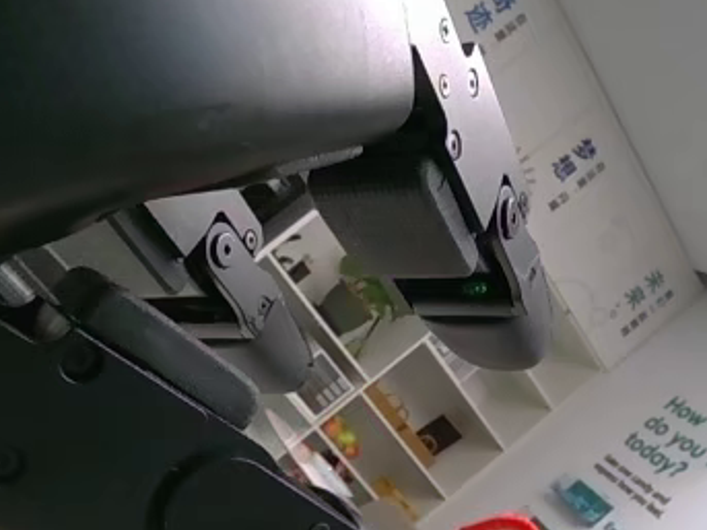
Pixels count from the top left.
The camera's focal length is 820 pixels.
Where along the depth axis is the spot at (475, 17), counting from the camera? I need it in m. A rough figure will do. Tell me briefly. Estimated at 3.8 meters.
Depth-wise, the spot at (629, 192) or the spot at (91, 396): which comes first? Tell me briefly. It looks like the spot at (91, 396) is nearer.
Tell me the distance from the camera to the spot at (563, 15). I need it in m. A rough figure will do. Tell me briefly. 3.8 meters.
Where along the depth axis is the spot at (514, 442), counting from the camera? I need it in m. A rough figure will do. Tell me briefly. It's roughly 4.1 meters from the lens.
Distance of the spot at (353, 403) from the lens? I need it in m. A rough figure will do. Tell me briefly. About 4.2 meters.
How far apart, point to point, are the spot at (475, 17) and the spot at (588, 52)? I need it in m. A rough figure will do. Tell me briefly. Best guess: 0.6 meters.
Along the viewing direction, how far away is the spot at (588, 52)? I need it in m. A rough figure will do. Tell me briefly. Close to 3.8 meters.
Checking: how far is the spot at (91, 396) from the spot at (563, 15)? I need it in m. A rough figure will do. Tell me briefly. It comes to 4.0 meters.
